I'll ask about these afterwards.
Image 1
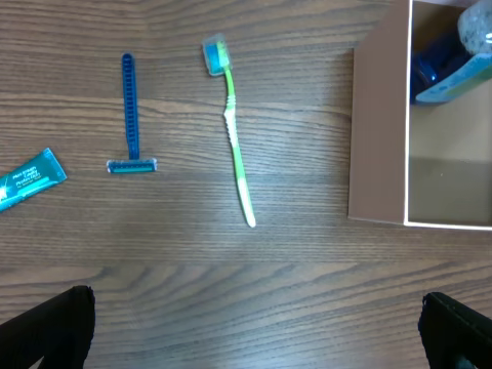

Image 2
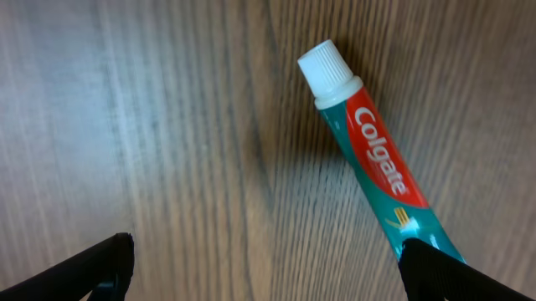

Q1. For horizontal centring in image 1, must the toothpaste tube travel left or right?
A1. right

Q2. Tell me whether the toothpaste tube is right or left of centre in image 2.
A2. right

